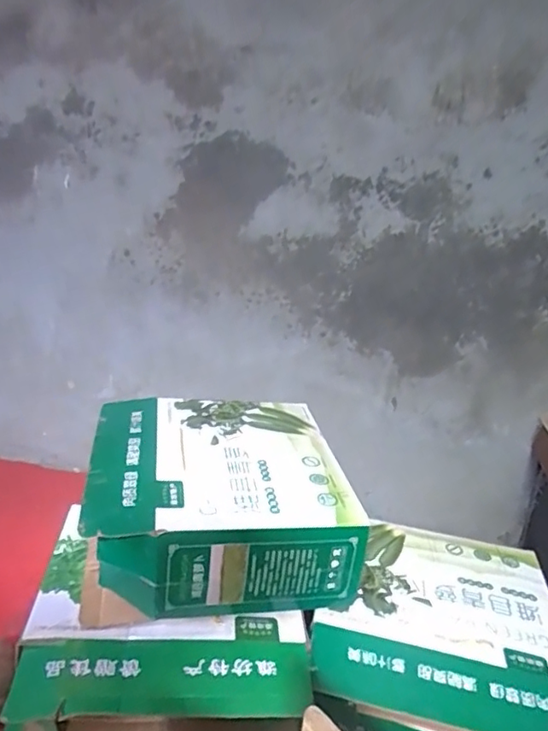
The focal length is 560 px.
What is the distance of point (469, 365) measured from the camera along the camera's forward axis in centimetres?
120.4

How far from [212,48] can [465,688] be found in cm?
115.9

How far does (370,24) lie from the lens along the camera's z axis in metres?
1.047

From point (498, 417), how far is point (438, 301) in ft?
0.956

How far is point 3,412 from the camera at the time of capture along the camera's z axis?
56.97 inches

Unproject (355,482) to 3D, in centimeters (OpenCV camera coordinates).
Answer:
(19.3, 27.8, 133.2)

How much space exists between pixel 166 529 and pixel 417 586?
396mm

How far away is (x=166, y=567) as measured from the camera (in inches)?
26.28

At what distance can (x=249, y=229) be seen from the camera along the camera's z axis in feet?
3.964

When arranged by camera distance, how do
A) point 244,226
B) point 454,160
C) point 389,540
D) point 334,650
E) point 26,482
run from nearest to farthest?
1. point 334,650
2. point 389,540
3. point 454,160
4. point 244,226
5. point 26,482

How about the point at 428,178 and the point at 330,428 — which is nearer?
the point at 428,178

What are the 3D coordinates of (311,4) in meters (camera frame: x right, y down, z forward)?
(0.068, -0.661, 1.032)

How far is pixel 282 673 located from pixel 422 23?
1106mm

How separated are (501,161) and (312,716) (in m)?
0.999

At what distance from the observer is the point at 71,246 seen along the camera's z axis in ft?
4.161

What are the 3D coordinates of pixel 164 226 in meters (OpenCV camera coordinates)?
(-0.242, -0.306, 1.242)

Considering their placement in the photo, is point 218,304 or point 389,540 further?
point 218,304

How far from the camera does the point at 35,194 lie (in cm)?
126.5

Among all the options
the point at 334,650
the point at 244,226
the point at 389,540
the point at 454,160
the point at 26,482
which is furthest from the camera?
the point at 26,482

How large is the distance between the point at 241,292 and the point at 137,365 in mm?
331

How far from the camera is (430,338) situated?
47.28 inches

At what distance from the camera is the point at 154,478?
0.747 metres

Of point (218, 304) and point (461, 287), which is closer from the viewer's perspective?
point (461, 287)
